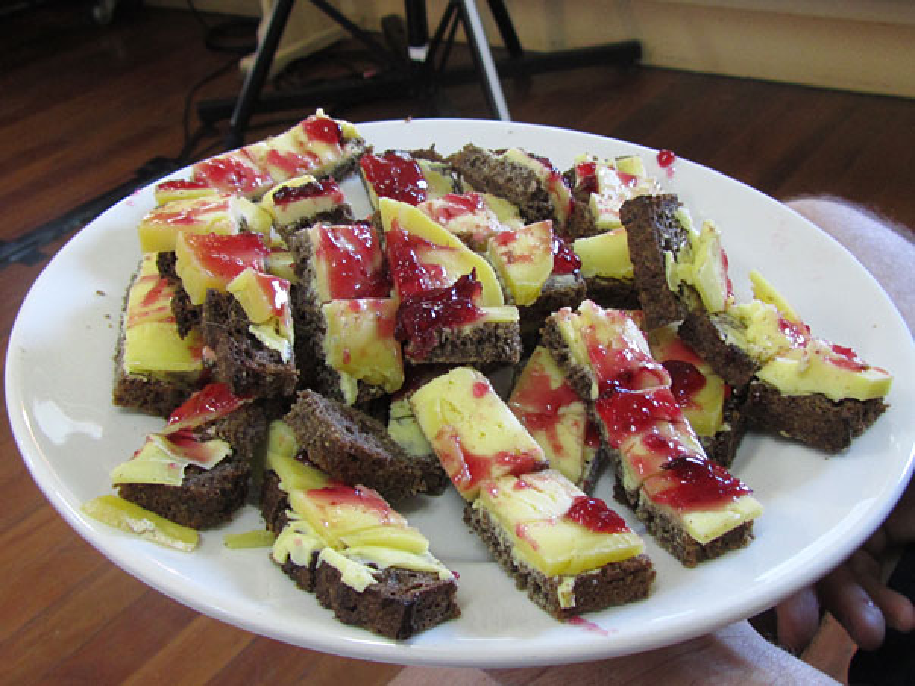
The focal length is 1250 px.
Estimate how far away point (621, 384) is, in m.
0.407
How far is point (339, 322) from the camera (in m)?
0.410
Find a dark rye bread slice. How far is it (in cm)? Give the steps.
Location: (378, 600)
Edge pixels: (261, 515), (436, 624)
Apparent size = sqrt((436 - 261)**2 + (624 - 515)**2) = 206 px
Real size ~ 5.8 cm
Distance = focal length * real size / apparent size = 1250 * 5.8 / 206 = 35.2 cm
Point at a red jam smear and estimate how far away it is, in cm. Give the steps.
Location: (698, 484)
Edge pixels: (657, 477), (751, 490)
Apparent size = sqrt((751 - 657)**2 + (490 - 477)**2) = 95 px
Real size ~ 2.9 cm
Distance = focal length * real size / apparent size = 1250 * 2.9 / 95 = 38.2 cm
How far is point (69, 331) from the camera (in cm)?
44.1
